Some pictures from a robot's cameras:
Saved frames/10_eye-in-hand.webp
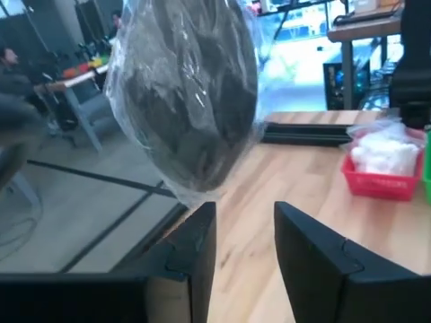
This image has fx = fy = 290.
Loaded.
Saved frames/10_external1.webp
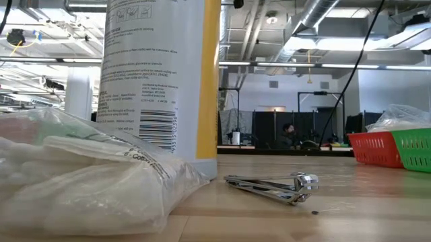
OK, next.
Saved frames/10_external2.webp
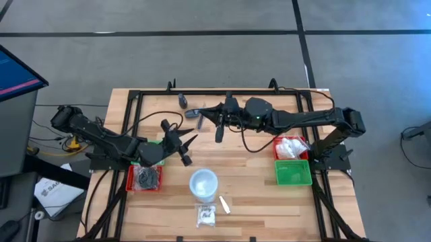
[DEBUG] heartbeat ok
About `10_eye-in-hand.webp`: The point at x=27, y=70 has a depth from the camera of 3.73 m.
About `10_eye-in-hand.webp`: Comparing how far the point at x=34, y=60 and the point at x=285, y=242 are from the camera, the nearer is the point at x=285, y=242.
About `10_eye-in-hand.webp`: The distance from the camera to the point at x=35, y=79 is 3.65 m.
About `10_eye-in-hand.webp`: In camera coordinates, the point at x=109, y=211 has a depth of 2.39 m.
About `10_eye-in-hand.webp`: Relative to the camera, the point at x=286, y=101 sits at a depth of 3.17 m.
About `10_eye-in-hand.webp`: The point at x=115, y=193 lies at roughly 2.63 m from the camera.
